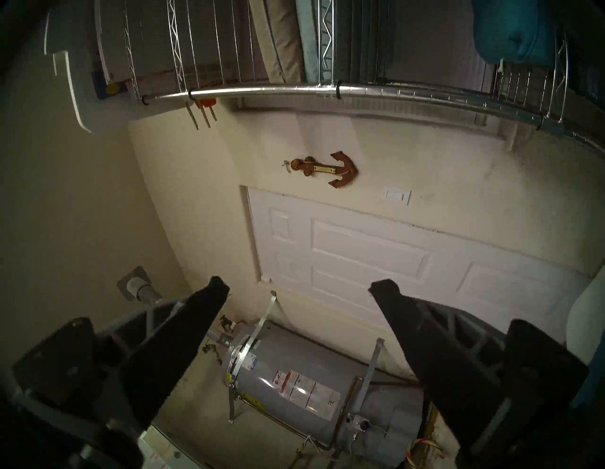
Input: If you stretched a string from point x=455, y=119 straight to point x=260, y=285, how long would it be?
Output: roughly 161 centimetres
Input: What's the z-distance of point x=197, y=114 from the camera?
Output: roughly 120 centimetres
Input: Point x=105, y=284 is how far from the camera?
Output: roughly 175 centimetres
